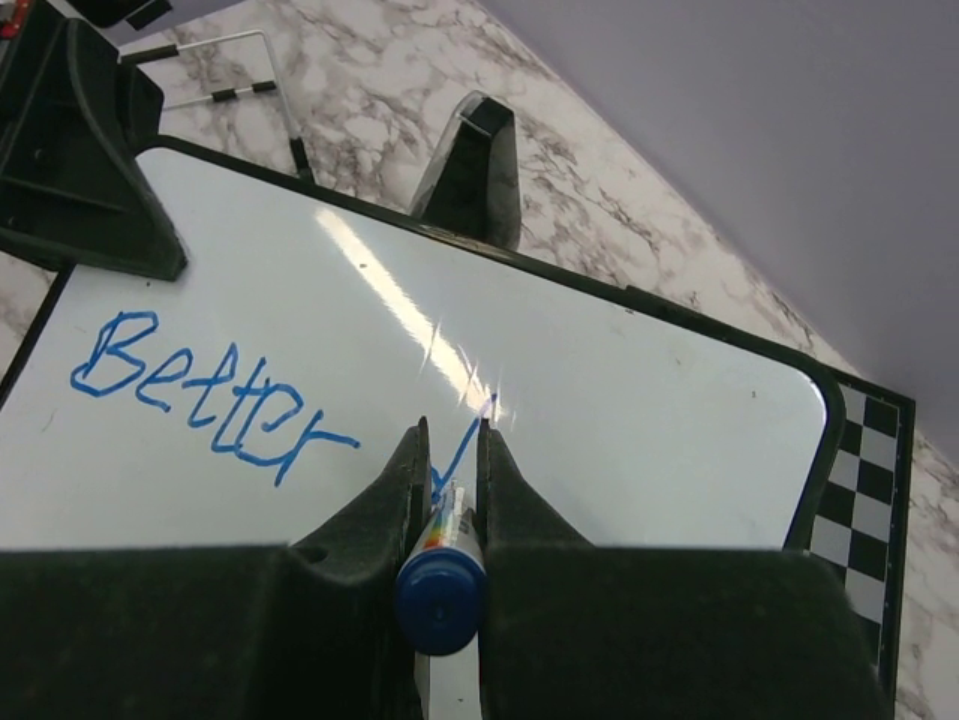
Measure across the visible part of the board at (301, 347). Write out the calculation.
Actual span: about 27.2 cm
Edge pixels: (33, 347), (742, 347)
Apparent span = 742 - 33 = 709 px
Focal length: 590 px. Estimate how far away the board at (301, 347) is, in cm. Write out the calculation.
Distance from the camera = focal length * actual span / apparent span = 590 * 27.2 / 709 = 22.6 cm
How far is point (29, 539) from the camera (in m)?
0.211
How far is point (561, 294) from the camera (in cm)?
20.8
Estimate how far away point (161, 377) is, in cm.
22.0
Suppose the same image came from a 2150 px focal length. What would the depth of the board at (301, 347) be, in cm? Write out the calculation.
Distance from the camera = focal length * actual span / apparent span = 2150 * 27.2 / 709 = 82.5 cm
